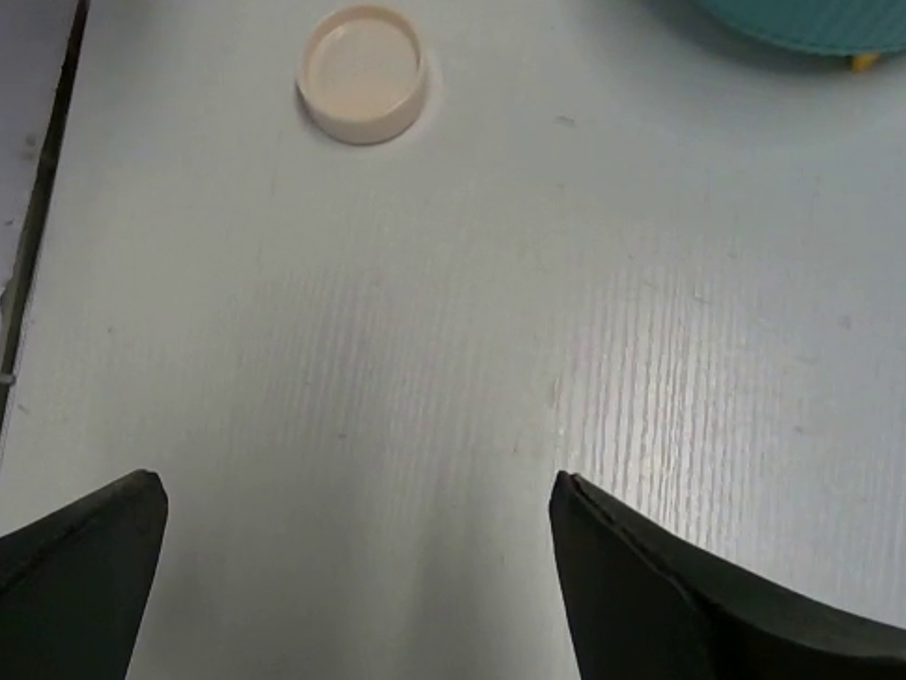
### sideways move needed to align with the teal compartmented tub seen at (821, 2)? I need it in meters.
0.138 right

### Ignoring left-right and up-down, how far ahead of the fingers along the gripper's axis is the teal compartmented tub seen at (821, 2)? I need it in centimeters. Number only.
15.6

